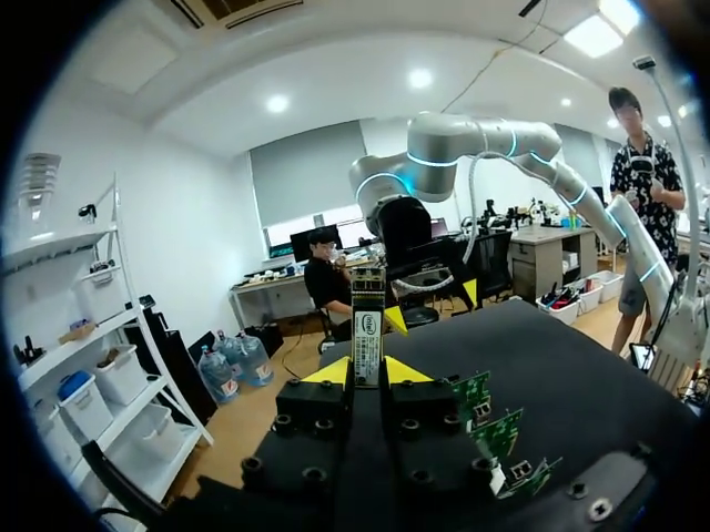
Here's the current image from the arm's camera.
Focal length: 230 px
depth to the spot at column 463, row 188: 291 cm
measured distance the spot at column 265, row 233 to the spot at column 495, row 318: 335 cm
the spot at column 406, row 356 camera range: 57 cm
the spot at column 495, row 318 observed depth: 62 cm
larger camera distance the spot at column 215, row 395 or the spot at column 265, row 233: the spot at column 265, row 233
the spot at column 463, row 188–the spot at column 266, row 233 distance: 293 cm
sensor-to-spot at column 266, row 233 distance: 329 cm
